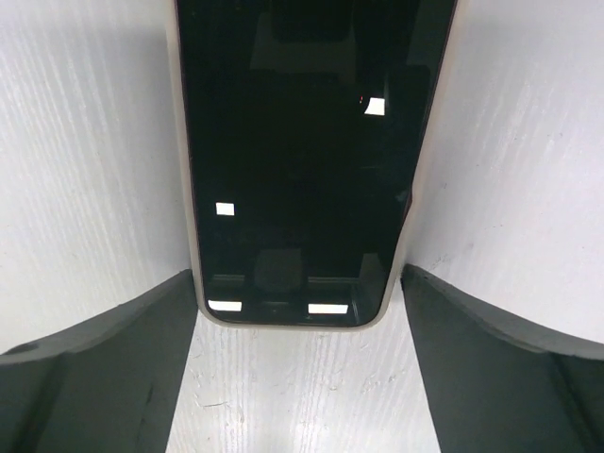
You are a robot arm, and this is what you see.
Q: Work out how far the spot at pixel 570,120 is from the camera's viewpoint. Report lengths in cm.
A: 11.8 cm
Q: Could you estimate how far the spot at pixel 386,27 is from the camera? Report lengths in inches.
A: 3.7 in
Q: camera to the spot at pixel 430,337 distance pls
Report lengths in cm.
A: 11.6 cm
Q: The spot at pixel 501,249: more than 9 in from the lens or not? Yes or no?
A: no
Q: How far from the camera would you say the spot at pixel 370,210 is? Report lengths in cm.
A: 12.6 cm
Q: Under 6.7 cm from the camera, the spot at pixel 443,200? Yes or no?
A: no
